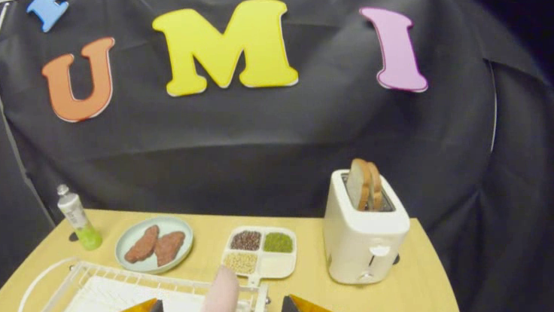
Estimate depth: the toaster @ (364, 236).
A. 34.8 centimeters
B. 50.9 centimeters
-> A
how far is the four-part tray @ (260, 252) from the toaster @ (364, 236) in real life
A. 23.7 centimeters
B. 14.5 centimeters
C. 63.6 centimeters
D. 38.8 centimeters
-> A
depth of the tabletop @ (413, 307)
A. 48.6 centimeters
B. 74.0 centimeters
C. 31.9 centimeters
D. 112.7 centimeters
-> C
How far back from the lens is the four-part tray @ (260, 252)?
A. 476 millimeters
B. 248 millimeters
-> A
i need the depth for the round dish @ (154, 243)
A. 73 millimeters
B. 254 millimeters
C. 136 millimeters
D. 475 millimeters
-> D
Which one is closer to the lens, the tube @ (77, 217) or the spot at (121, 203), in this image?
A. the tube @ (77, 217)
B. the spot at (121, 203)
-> A
